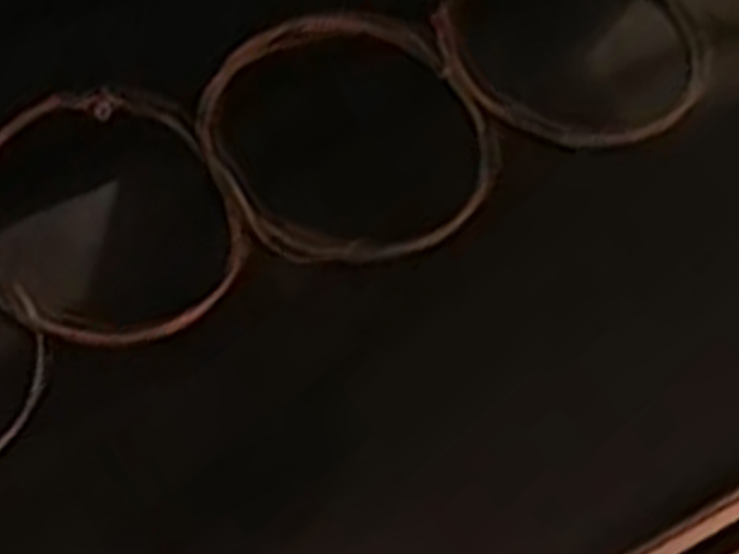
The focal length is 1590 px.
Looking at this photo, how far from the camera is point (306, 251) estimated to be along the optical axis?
14.82 inches

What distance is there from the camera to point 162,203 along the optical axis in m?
0.888

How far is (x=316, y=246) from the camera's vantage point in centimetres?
37.7

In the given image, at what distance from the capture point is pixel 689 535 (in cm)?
54.4
